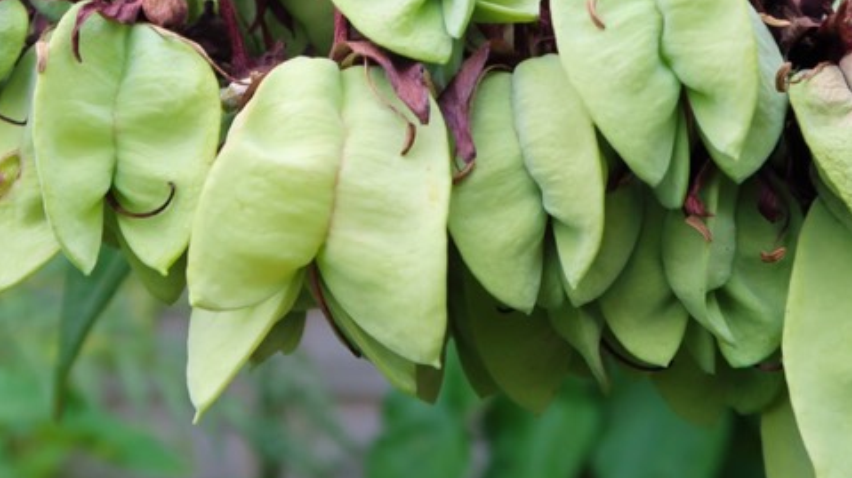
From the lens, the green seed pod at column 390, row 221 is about 25.3cm away.
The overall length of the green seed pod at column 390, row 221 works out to 3.2cm.
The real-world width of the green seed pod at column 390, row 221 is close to 1.3cm.
